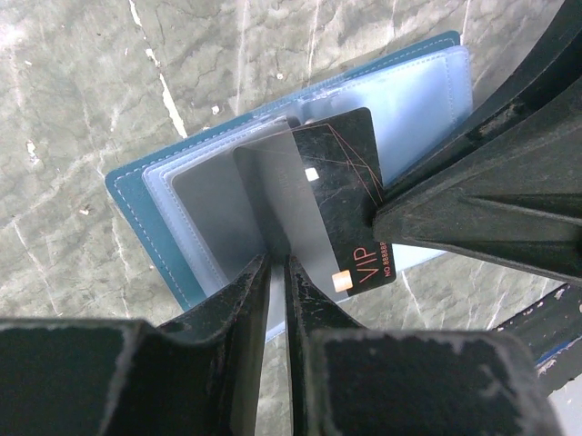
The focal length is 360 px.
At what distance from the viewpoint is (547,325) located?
277mm

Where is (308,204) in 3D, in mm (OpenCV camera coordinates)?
(8, -6, 146)

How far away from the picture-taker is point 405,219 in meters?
0.136

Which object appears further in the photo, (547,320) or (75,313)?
(547,320)

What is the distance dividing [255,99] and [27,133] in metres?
0.079

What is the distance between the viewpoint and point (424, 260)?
183 millimetres

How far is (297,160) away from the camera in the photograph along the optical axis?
0.452 ft

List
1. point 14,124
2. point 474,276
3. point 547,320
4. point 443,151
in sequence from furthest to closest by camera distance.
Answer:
point 547,320 → point 474,276 → point 443,151 → point 14,124

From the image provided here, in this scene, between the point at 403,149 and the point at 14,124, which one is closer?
the point at 14,124

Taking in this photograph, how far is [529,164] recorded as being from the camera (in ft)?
0.366

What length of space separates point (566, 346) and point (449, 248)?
250mm

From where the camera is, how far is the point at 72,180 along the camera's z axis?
125 millimetres

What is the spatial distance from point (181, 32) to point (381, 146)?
8.9 cm

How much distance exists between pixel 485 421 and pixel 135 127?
132mm

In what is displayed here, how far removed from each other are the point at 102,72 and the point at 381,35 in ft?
0.363

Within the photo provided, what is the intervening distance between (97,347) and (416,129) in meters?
0.152

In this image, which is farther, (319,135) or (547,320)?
(547,320)

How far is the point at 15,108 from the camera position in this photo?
11.3 cm

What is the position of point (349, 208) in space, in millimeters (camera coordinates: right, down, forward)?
(25, -5, 150)

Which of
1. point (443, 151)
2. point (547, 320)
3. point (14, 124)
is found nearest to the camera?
point (14, 124)

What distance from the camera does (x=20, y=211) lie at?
122 mm

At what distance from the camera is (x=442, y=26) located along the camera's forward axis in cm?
16.0

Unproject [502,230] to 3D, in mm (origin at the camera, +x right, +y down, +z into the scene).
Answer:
(76, 4, 127)
